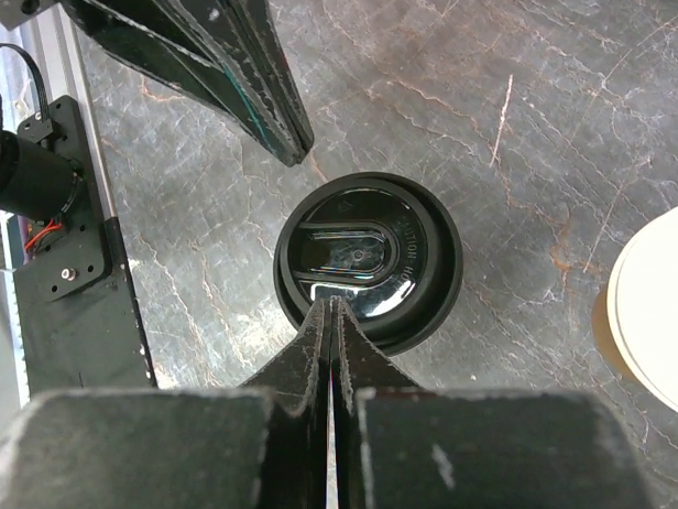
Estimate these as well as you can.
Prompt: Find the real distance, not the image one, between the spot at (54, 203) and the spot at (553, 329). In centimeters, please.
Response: My estimate is 39.9cm.

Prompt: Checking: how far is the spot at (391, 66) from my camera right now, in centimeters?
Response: Its depth is about 32.9cm.

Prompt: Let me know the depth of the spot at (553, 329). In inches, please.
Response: Estimated at 10.1in.

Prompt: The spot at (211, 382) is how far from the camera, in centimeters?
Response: Close to 31.5cm.

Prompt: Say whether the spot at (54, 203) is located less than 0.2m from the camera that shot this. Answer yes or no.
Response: no

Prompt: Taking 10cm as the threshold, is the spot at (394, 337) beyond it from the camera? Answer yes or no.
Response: yes

